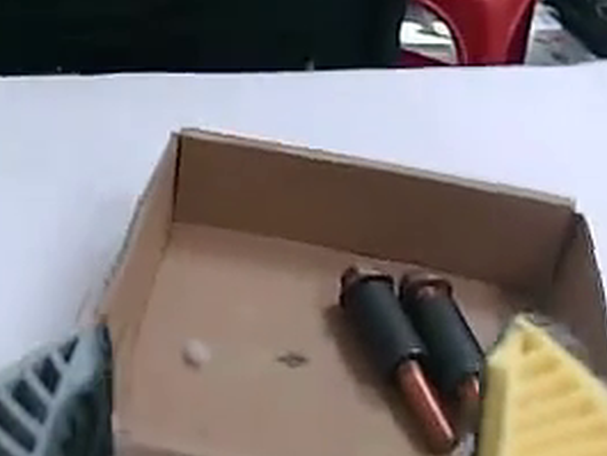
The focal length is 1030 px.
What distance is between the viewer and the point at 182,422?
0.345 meters

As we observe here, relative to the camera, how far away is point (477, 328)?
0.407 metres

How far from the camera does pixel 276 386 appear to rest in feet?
1.195

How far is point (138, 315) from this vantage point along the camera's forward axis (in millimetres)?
370

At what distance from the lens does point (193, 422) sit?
1.135 feet

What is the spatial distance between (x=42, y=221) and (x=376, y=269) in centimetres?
13.8

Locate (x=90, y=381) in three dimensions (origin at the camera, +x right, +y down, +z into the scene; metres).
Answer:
(-0.024, 0.017, 0.115)

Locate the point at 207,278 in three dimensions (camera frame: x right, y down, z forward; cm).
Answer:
(-3.7, 2.0, 40.0)

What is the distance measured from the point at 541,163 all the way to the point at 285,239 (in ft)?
0.585

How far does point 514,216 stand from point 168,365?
0.481ft

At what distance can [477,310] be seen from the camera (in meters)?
0.417

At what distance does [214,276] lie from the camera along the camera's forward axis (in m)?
0.403

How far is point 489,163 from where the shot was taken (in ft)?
1.761

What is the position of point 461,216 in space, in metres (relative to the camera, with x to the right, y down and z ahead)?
(0.061, -0.005, 0.415)

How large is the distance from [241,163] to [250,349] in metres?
0.077

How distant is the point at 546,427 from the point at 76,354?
51mm

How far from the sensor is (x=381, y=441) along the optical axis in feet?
1.169

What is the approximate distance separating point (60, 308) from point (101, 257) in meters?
0.035
